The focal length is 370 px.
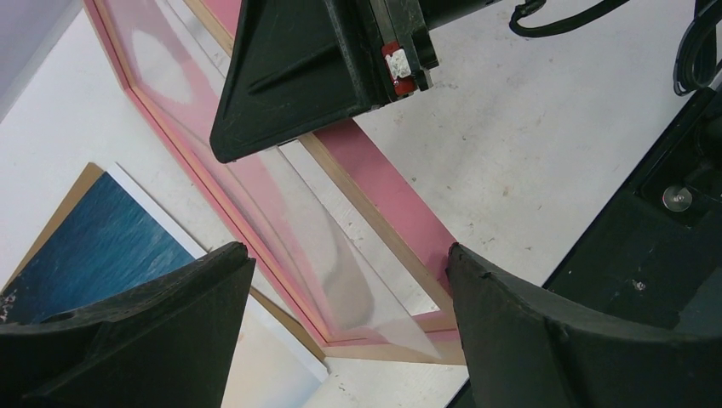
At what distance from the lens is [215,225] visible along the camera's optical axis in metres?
0.472

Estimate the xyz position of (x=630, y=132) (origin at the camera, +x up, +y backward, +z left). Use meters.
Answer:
(0.088, -0.419, -0.312)

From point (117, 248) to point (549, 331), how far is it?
545 mm

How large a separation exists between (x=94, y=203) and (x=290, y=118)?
1.564 feet

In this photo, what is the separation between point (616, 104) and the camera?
16.58 inches

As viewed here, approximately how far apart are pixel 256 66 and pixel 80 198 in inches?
19.14

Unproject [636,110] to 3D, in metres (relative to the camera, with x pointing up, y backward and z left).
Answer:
(0.114, -0.419, -0.319)

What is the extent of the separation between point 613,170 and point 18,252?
0.772 meters

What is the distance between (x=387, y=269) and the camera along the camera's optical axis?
44.2cm

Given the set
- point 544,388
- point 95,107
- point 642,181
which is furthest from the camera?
point 95,107

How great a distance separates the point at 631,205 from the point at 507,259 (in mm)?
151

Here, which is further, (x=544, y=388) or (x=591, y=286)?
(x=591, y=286)

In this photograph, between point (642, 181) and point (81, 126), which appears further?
point (81, 126)

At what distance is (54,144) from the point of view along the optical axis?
1.642ft

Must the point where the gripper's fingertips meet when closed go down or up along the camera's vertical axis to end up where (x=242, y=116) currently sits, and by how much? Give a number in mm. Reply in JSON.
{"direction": "up", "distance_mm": 54}

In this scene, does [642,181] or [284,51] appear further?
[642,181]

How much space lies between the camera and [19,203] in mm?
503

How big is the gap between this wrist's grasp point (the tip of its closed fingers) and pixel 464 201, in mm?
318

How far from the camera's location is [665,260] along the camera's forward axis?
408mm

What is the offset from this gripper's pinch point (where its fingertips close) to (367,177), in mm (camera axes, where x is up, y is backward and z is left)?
(30, -2, -9)

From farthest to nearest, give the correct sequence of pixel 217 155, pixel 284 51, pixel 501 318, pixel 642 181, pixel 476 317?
pixel 642 181 → pixel 217 155 → pixel 284 51 → pixel 476 317 → pixel 501 318

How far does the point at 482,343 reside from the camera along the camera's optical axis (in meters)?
0.104

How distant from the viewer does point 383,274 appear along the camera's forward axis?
442 mm

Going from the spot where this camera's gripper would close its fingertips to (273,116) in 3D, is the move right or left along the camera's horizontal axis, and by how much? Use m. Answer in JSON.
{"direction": "left", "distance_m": 0.028}

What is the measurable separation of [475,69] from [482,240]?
0.205 metres

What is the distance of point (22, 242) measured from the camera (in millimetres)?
500

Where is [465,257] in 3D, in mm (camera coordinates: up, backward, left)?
(-17, -124, -36)
